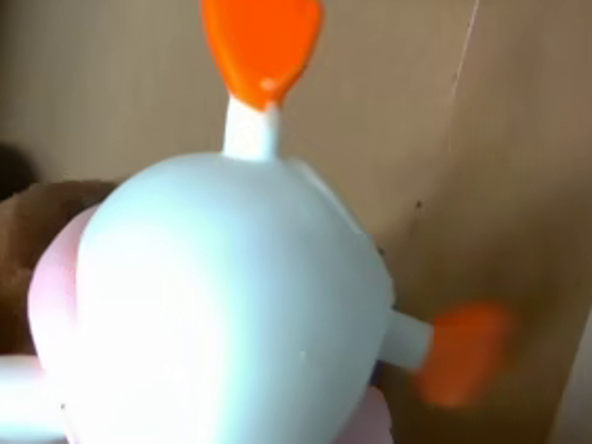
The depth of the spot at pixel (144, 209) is 0.082 m.
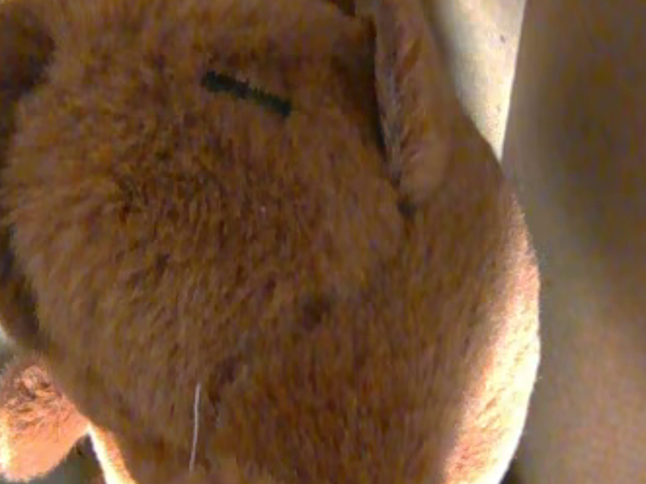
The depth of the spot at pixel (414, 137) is 0.071 m.
